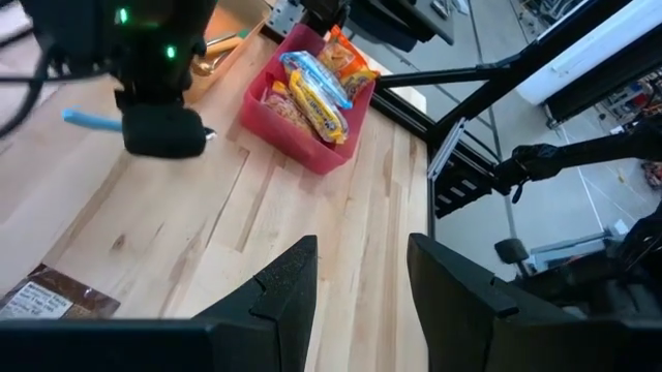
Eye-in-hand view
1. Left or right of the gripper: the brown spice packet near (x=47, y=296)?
left
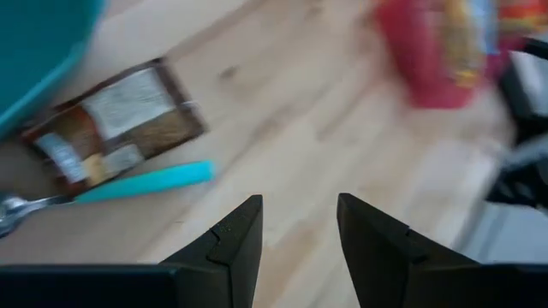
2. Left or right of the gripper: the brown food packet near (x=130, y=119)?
left
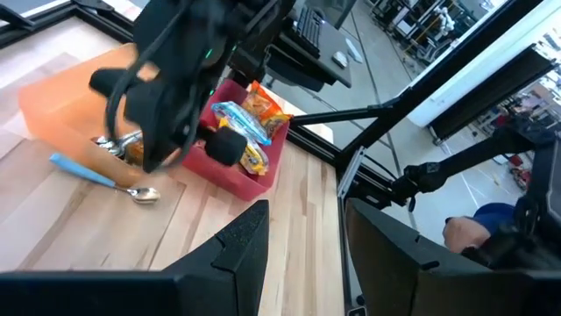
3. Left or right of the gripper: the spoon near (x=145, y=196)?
left
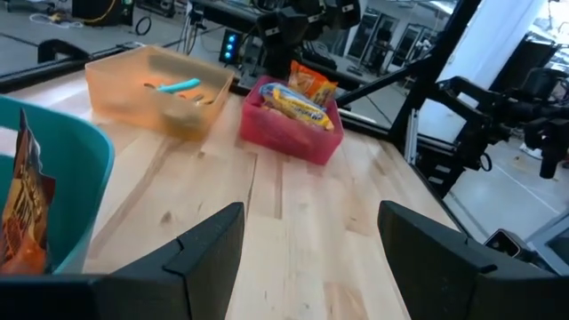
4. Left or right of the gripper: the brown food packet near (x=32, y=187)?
left
